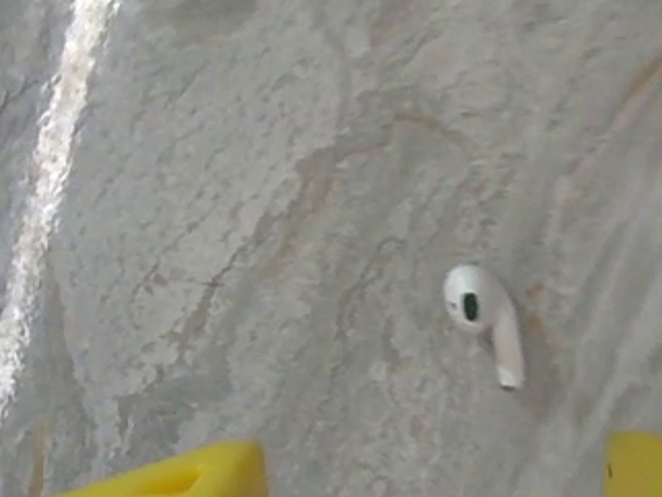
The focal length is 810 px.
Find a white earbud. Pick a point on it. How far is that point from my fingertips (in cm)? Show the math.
Where the fingertips would meet: at (433, 468), depth ~ 9.4 cm
White earbud: at (477, 302), depth ~ 17.9 cm
Ahead = object depth - fingertip depth = 17.9 - 9.4 = 8.5 cm
Right of the fingertips ~ 1.1 cm
Down from the fingertips ~ -0.5 cm
Straight-line distance = sqrt(ahead**2 + right**2 + down**2) = sqrt(8.5**2 + 1.1**2 + (-0.5)**2) = 8.6 cm
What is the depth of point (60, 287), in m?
0.188
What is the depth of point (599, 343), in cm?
19.4
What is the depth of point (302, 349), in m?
0.191
